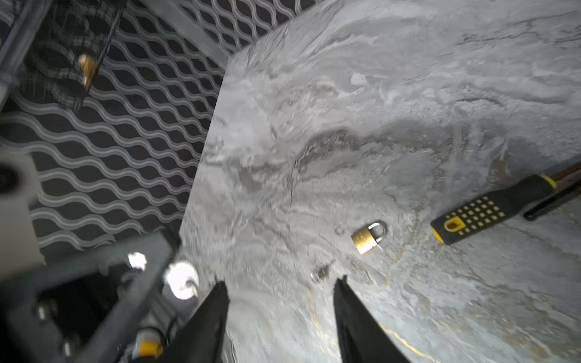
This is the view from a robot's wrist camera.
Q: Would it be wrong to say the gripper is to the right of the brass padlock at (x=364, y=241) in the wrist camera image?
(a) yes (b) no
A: (a)
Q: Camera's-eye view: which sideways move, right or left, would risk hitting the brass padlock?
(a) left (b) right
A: (b)
